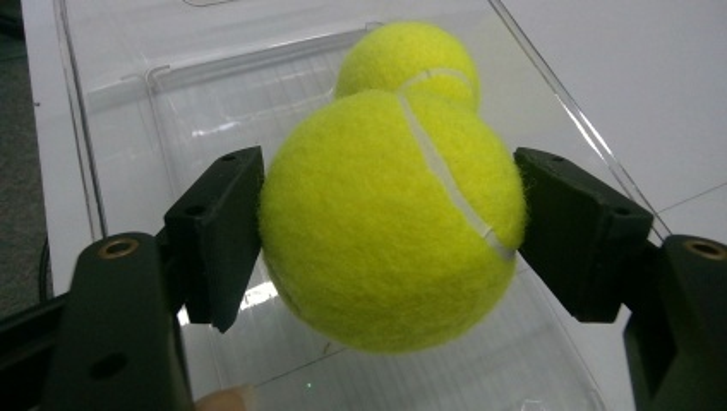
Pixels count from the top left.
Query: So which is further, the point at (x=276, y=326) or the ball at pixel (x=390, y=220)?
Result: The point at (x=276, y=326)
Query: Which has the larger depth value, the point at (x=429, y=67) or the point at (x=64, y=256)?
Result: The point at (x=64, y=256)
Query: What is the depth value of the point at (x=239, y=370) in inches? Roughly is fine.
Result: 6 inches
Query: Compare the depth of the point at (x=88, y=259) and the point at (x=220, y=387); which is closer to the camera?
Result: The point at (x=88, y=259)
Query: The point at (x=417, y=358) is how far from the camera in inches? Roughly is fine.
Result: 6 inches
